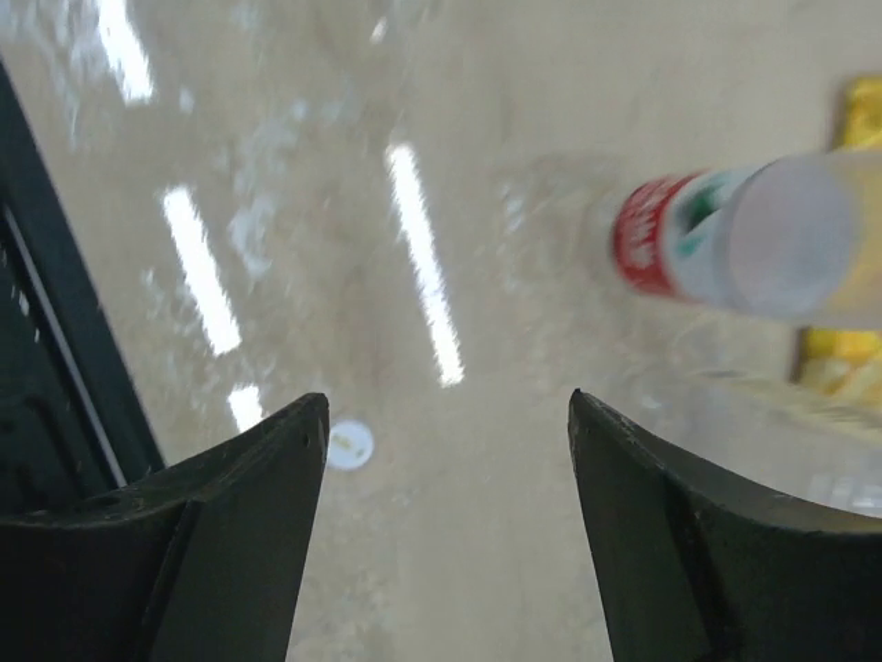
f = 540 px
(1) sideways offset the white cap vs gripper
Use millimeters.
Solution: Left: 58 mm.
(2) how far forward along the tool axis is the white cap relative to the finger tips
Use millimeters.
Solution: 68 mm.
